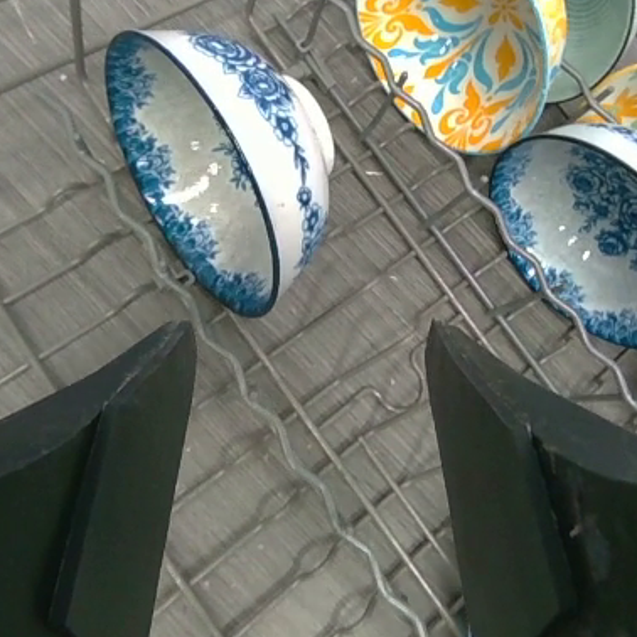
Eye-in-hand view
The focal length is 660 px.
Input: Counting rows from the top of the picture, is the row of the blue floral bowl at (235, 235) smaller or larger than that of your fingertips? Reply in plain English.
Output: The row number is smaller for the blue floral bowl at (235, 235).
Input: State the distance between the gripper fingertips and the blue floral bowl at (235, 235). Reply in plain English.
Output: Straight-line range from the fingertips to the blue floral bowl at (235, 235): 158 mm.
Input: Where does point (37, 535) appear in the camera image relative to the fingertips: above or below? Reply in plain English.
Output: Point (37, 535) appears below the fingertips in the camera image.
